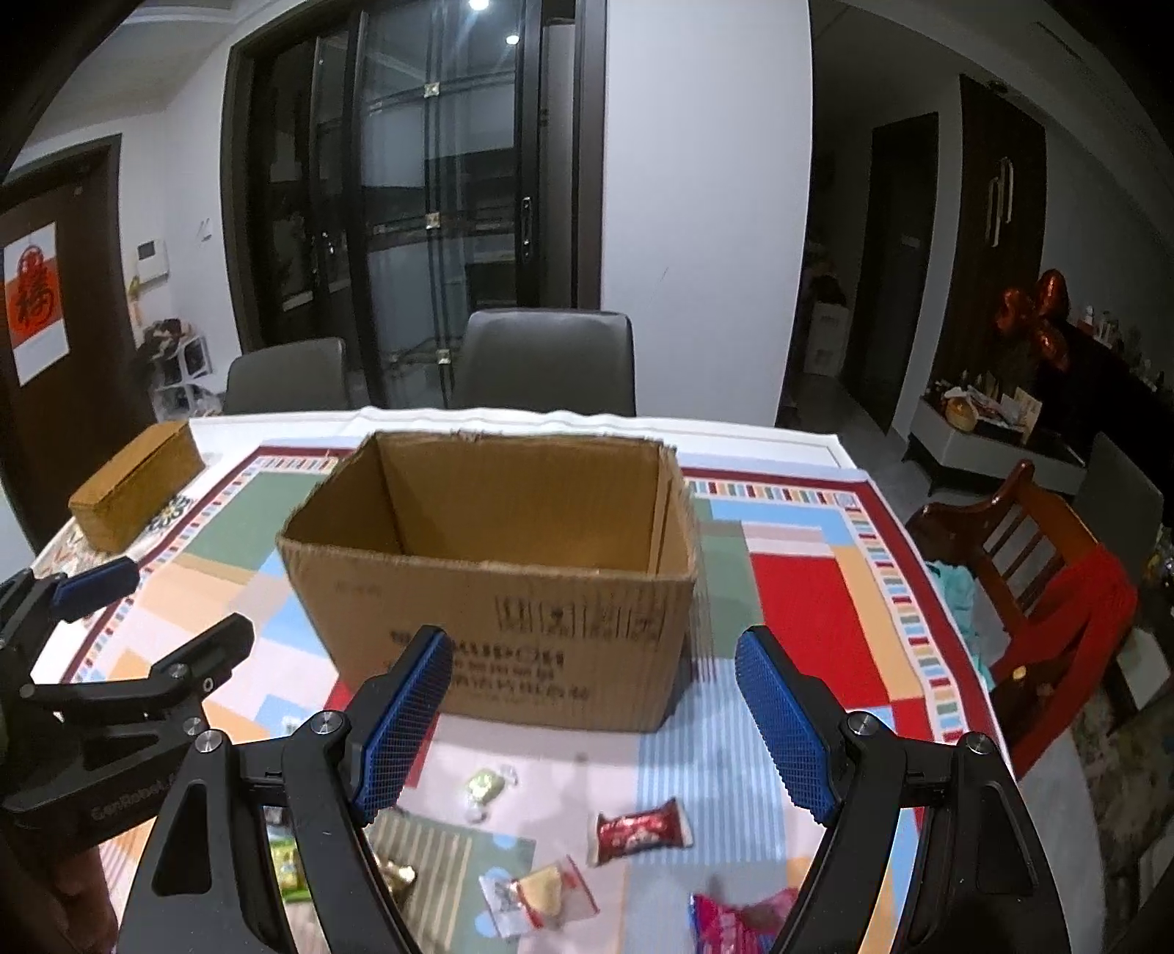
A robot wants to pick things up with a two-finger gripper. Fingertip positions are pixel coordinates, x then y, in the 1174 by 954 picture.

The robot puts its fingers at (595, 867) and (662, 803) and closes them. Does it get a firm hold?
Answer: No

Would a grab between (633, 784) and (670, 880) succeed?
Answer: Yes

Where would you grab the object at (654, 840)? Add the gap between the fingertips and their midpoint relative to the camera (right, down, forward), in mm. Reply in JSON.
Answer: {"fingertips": [[630, 801], [650, 864]], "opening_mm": 47, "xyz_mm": [29, 201, 224]}

